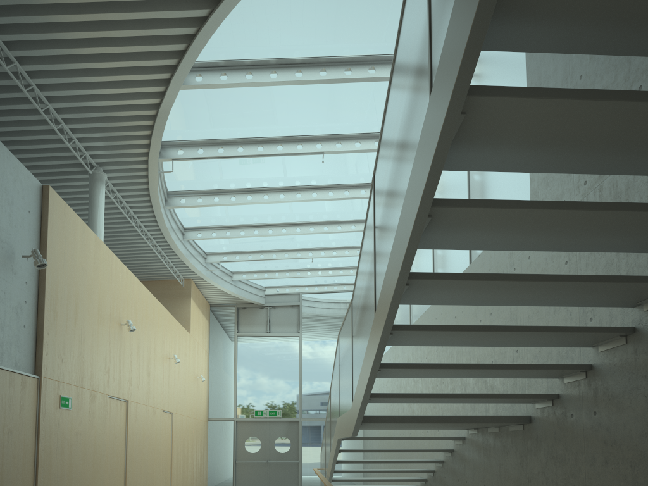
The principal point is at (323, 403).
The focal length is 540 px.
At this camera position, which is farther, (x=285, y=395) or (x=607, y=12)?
(x=285, y=395)

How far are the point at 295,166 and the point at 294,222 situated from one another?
2.48 metres

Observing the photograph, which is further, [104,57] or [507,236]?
[104,57]

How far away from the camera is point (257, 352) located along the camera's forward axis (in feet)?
54.2

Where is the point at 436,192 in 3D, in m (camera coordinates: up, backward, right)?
(3.15, -8.01, 1.68)

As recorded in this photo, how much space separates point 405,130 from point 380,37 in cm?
469

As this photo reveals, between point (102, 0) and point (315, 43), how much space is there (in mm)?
2416

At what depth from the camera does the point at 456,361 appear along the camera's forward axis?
689 centimetres

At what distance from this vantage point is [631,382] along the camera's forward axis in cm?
329

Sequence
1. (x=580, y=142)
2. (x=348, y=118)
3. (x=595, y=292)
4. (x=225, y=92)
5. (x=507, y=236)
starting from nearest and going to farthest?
(x=580, y=142)
(x=507, y=236)
(x=595, y=292)
(x=225, y=92)
(x=348, y=118)

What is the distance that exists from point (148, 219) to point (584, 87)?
776cm

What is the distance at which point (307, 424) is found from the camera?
1642cm

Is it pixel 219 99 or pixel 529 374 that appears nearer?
pixel 529 374

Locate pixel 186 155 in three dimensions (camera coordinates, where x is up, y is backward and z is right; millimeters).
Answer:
(3748, -8127, -2081)

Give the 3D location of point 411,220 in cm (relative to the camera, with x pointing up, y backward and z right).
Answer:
(78, -230, 37)

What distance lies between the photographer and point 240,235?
11.6 m

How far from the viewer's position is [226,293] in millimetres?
15307

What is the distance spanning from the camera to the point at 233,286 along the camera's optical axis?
49.2 feet

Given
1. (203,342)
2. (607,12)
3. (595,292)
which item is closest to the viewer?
(607,12)

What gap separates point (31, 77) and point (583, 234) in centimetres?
600

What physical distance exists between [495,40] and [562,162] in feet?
2.11

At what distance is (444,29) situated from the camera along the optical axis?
186 cm

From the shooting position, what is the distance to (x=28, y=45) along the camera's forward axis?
5.29 m
